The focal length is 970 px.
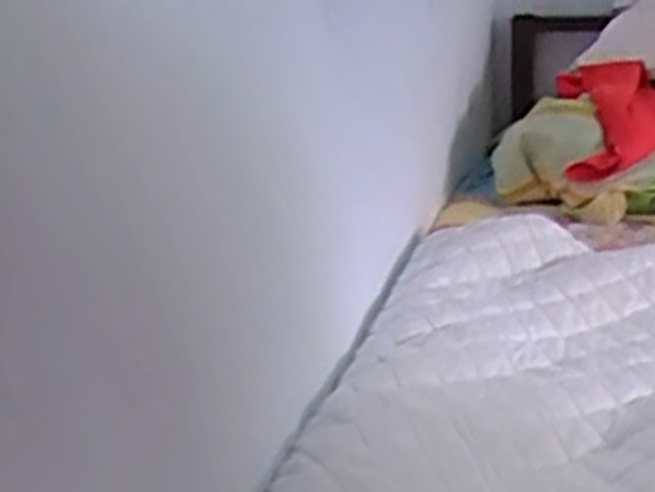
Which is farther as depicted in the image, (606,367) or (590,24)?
(590,24)

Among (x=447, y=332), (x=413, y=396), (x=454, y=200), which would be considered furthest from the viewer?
(x=454, y=200)

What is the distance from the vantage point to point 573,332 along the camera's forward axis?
1.136 m

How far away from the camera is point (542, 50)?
6.950ft

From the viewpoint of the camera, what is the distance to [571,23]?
2.183 metres

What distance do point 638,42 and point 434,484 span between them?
1156 mm

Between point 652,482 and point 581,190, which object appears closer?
point 652,482

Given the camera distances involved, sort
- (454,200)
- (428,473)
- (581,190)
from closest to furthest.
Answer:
(428,473), (581,190), (454,200)

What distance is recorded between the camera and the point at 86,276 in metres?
0.628

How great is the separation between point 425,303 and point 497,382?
18.4 cm

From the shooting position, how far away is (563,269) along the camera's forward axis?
1.268 meters

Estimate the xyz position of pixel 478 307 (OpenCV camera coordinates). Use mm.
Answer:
(181, 73, 1159)

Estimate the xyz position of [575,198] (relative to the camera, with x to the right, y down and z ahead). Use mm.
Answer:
(378, -72, 1471)

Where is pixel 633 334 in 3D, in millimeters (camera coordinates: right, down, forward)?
(361, 104, 1137)

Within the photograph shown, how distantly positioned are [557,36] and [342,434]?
1.520m

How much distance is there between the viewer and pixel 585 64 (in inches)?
69.82

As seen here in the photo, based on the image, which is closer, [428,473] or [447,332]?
[428,473]

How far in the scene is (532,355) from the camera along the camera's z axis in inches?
42.13

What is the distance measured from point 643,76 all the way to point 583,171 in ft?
0.935

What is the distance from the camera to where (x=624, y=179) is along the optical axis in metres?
1.498

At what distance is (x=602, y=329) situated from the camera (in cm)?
115.6

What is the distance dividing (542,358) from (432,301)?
15.7cm

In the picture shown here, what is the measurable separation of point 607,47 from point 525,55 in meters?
0.351
